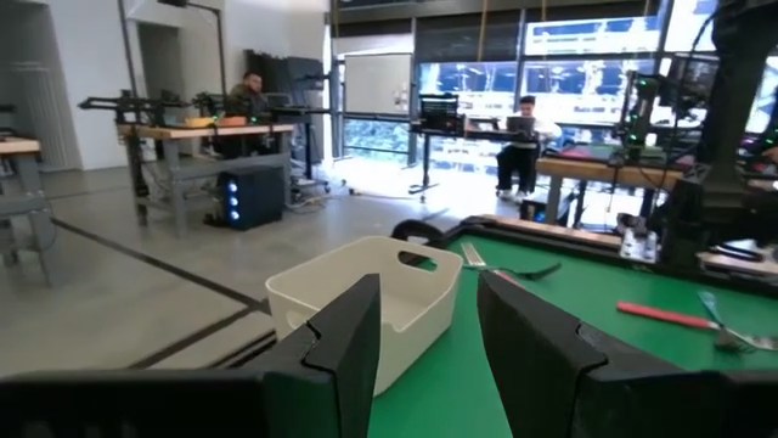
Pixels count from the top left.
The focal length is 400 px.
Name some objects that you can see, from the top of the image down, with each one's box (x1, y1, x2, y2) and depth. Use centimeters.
1. whiteboard: [344, 54, 412, 116]; 521.3 cm
2. laptop: [507, 116, 536, 135]; 422.4 cm
3. black computer tower: [219, 165, 286, 230]; 350.5 cm
4. white plastic basket: [266, 237, 463, 395]; 50.2 cm
5. metal fork: [461, 242, 520, 286]; 67.7 cm

